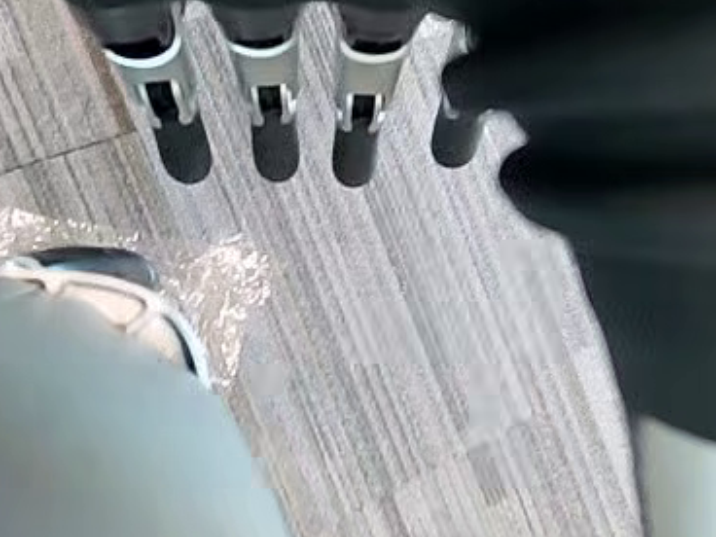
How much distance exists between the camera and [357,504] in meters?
0.639

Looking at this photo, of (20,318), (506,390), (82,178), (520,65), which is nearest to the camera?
(520,65)

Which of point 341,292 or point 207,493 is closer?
point 207,493

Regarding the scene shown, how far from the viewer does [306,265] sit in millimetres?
601

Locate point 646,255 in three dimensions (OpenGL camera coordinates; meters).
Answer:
(0.028, 0.001, -0.062)

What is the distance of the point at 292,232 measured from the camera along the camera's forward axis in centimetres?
59.4

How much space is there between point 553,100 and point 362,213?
0.561 m

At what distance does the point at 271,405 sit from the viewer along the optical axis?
59.6 centimetres

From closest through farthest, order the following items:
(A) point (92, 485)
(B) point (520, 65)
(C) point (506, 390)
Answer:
(B) point (520, 65) → (A) point (92, 485) → (C) point (506, 390)

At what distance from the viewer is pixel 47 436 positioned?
11.7 cm

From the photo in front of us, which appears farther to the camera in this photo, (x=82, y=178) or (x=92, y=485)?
(x=82, y=178)

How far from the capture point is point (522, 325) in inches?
27.17

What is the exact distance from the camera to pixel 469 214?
0.662 m

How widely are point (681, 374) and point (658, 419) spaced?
10mm

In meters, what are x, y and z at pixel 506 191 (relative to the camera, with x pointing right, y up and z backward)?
(0.018, 0.009, -0.073)

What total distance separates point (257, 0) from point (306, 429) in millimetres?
564

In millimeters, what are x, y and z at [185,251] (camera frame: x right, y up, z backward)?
(-168, 16, -560)

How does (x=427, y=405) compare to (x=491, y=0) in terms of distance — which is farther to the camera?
(x=427, y=405)

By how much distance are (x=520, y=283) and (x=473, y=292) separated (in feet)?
0.194

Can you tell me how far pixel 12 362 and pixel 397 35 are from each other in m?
0.119

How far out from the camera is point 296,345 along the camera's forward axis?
603 mm

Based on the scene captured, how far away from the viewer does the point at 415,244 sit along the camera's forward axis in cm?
64.1

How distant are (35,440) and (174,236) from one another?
45.9 cm
